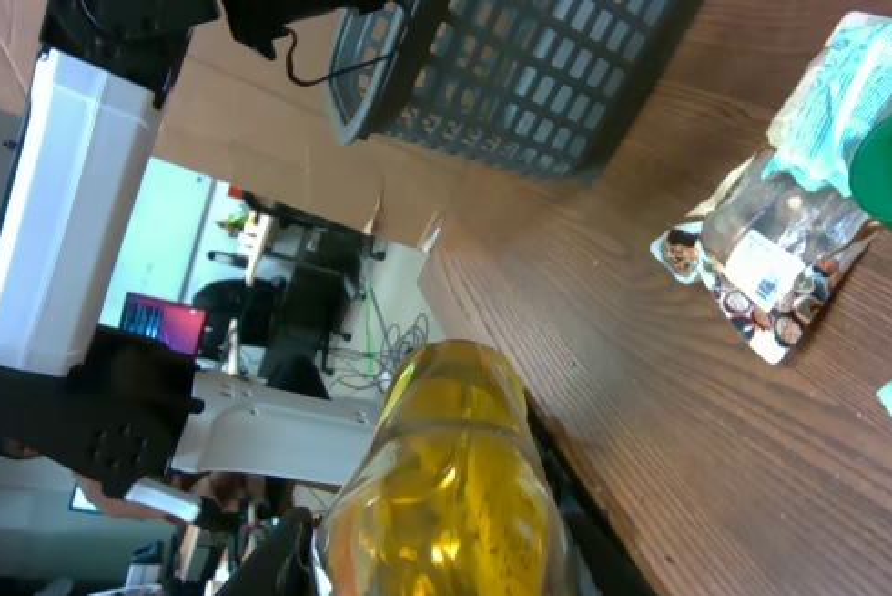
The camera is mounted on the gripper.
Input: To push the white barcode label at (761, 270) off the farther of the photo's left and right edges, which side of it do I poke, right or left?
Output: right
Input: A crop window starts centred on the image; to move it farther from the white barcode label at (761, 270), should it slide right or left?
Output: left
